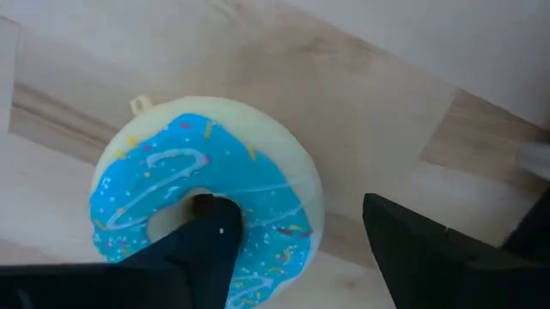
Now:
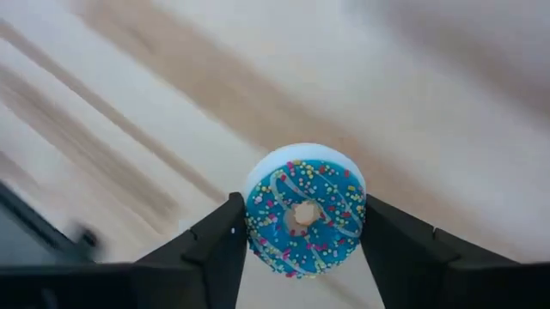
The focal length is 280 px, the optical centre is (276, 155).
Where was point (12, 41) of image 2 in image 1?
out of view
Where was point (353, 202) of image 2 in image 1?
moved
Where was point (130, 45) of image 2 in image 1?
out of view
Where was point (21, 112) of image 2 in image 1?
out of view
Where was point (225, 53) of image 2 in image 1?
out of view
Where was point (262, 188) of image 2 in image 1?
moved
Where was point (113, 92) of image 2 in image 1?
out of view
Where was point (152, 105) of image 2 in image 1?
out of view
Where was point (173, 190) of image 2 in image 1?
out of view
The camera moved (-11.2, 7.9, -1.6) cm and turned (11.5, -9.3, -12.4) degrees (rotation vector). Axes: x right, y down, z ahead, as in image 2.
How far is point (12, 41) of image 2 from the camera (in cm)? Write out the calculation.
Same point in image 1: out of view, so can't triangulate
Depth ≈ 18.4 cm
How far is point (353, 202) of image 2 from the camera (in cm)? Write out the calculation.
Same point in image 1: it moved, so can't triangulate
Depth ≈ 9.2 cm
